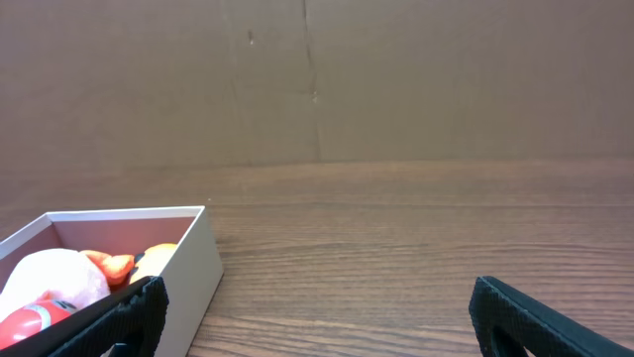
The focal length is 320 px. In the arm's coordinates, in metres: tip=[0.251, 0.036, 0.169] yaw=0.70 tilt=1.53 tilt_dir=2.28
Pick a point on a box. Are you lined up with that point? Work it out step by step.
Box: at (111, 231)
Where the gripper would land if lowered vertically: below the picture
Gap right in the picture ≈ -0.250 m
Gap up in the picture ≈ 0.230 m
Picture right, in the arm's axes = (cos(yaw), sin(yaw)) = (cos(0.70), sin(0.70)) = (0.765, 0.644)
Picture up, in the arm's axes = (-sin(yaw), cos(yaw)) = (-0.644, 0.765)
Move = gap right × picture right + gap up × picture up = -0.250 × (0.765, 0.644) + 0.230 × (-0.644, 0.765) = (-0.339, 0.015) m
Goal = tip + move = (0.251, 0.036) + (-0.339, 0.015) = (-0.088, 0.051) m
Distance to move = √((-0.339)² + 0.015²) = 0.339 m
Lined up (within 0.02 m)? 0.339 ≥ 0.02, so no
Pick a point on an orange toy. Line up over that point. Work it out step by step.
Orange toy: at (115, 266)
Where the gripper would land if lowered vertically: below the picture
Gap right in the picture ≈ -0.232 m
Gap up in the picture ≈ 0.194 m
Picture right, in the arm's axes = (cos(yaw), sin(yaw)) = (cos(0.70), sin(0.70)) = (0.765, 0.644)
Picture up, in the arm's axes = (-sin(yaw), cos(yaw)) = (-0.644, 0.765)
Move = gap right × picture right + gap up × picture up = -0.232 × (0.765, 0.644) + 0.194 × (-0.644, 0.765) = (-0.302, -0.001) m
Goal = tip + move = (0.251, 0.036) + (-0.302, -0.001) = (-0.051, 0.035) m
Distance to move = √((-0.302)² + (-0.001)²) = 0.302 m
Already lined up (within 0.02 m)? 0.302 ≥ 0.02, so no
